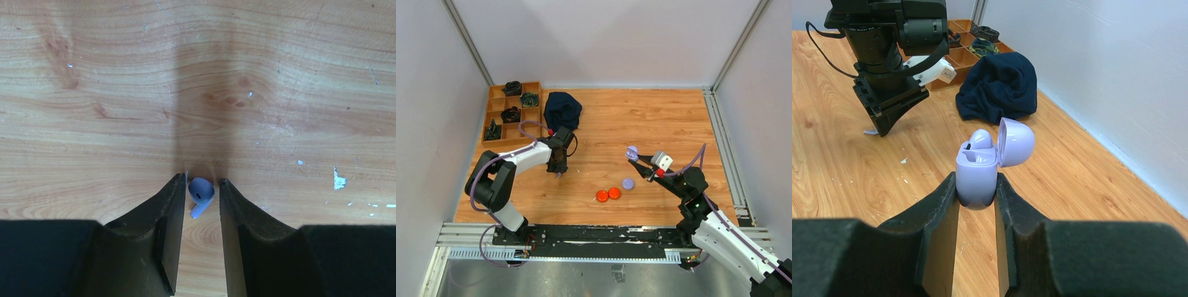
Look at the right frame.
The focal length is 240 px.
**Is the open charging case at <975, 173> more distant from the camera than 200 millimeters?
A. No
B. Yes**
A

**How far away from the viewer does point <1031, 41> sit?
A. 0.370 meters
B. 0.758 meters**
B

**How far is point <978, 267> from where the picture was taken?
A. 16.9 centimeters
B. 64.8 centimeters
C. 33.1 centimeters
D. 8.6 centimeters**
C

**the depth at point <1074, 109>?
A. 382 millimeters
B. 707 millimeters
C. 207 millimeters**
B

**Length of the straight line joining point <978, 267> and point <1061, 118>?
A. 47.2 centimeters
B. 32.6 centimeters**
A

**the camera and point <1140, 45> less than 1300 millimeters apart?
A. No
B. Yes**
B

